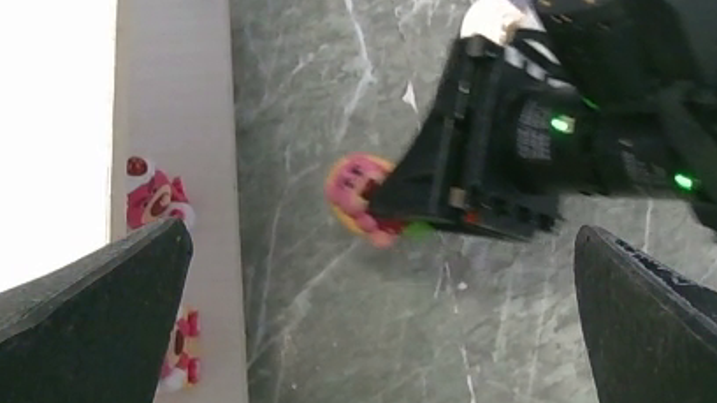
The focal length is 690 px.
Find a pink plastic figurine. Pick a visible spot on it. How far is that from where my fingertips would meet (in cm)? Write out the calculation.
Where the fingertips would meet: at (377, 237), depth: about 14.9 cm
Pink plastic figurine: at (183, 363), depth: about 40.1 cm
Ahead = object depth - fingertip depth = 40.1 - 14.9 = 25.2 cm
Right of the fingertips: about -12.4 cm
Down from the fingertips: about 10.4 cm
Straight-line distance = sqrt(ahead^2 + right^2 + down^2) = sqrt(25.2^2 + (-12.4)^2 + 10.4^2) = 29.9 cm
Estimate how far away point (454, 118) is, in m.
0.366
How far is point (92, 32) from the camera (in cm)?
18.8
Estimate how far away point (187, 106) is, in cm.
48.5
